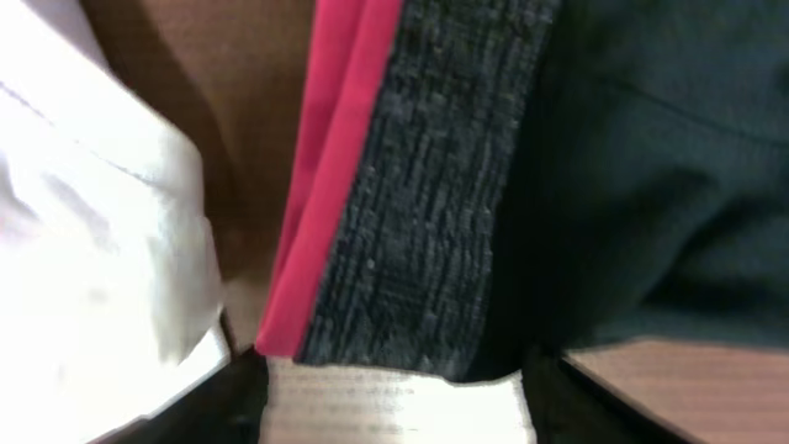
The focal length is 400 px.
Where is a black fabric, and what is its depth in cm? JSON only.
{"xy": [432, 115], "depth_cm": 8.9}
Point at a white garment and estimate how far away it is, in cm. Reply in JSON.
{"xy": [111, 289], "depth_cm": 8.7}
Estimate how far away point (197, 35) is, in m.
0.104
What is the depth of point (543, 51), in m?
0.095
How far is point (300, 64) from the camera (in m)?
0.105
